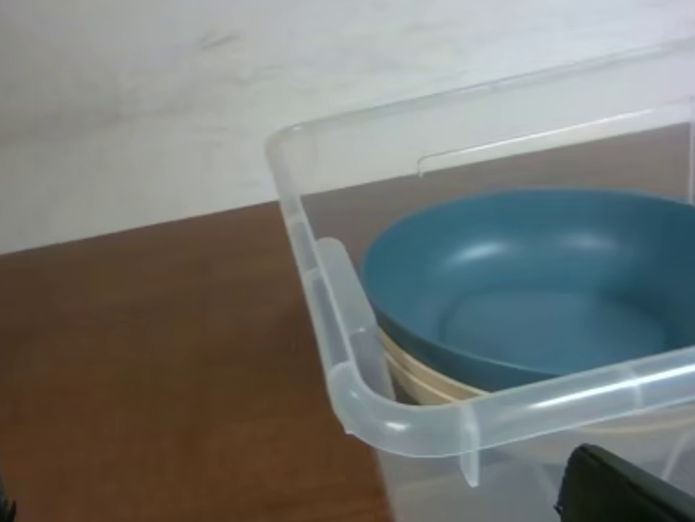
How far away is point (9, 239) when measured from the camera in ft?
1.973

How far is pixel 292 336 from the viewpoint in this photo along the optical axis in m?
0.410

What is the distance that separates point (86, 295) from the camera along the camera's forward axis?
0.501m

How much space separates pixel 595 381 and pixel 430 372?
0.115 meters

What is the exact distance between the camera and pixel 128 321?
0.456 metres

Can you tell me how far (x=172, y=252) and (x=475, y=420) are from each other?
0.450 metres

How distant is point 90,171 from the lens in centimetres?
58.0

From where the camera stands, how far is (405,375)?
0.280 metres

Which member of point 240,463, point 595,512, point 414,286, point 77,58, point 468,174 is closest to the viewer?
point 595,512

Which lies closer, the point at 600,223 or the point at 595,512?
the point at 595,512

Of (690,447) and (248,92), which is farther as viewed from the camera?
(248,92)

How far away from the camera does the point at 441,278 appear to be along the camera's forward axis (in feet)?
1.224

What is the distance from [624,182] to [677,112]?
5.5 centimetres

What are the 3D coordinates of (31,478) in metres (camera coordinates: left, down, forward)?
(0.187, 0.129, 0.324)

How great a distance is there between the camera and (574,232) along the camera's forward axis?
0.386 metres

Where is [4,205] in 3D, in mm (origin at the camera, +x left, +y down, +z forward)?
(364, -59, 584)

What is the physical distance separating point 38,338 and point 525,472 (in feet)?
1.323

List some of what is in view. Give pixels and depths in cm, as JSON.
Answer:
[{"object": "cream bowl", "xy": [434, 375], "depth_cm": 26.1}]
